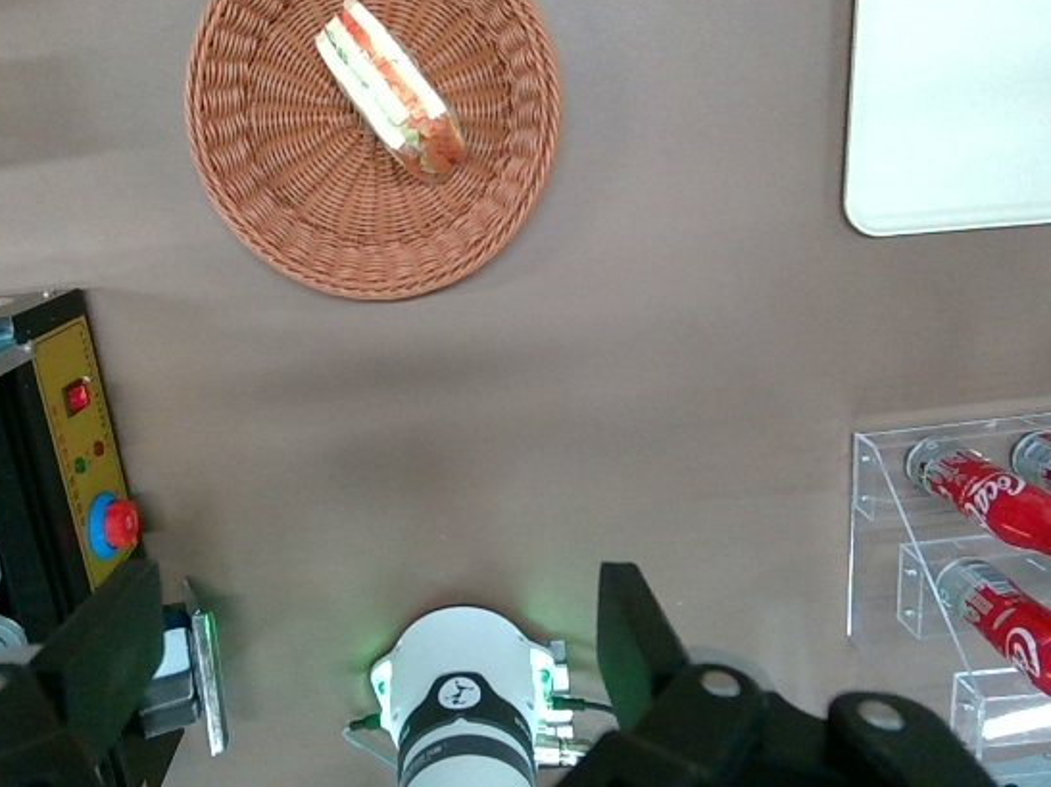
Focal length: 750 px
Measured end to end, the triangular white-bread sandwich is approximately 6 inches.
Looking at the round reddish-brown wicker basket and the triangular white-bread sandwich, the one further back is the round reddish-brown wicker basket.
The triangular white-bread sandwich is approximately 2 inches in width.
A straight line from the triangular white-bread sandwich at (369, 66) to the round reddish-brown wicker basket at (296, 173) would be 5 inches long.
